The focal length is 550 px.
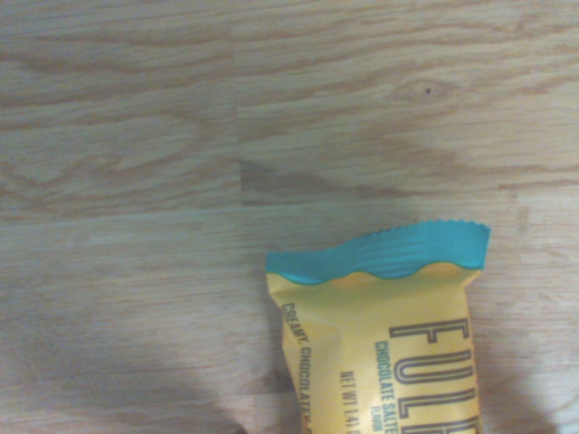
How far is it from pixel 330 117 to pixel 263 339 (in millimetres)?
67

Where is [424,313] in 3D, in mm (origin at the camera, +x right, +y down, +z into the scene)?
(34, 25, 138)

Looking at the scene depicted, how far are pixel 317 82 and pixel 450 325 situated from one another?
0.254 feet

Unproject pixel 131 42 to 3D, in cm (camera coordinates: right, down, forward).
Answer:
(-4.6, -4.9, 16.0)

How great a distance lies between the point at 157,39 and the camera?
16.1 cm

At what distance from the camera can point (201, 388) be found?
15.4 cm

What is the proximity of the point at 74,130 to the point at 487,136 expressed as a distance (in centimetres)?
11.9

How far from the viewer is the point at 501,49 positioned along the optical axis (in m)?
0.164

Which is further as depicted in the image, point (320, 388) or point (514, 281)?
point (514, 281)

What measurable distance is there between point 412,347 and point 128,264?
81 mm

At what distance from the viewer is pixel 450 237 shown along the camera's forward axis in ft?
0.465

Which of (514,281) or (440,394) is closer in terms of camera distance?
(440,394)

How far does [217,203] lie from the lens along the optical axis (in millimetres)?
158

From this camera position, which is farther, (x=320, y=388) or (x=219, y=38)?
(x=219, y=38)

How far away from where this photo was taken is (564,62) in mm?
164

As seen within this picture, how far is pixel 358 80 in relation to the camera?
16.2 centimetres

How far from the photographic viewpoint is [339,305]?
140mm

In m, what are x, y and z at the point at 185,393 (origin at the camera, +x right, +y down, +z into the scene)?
(-0.029, 0.051, 0.154)

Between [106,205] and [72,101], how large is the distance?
0.032 m

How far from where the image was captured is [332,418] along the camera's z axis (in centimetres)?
13.8

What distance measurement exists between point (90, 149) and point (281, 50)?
0.205ft
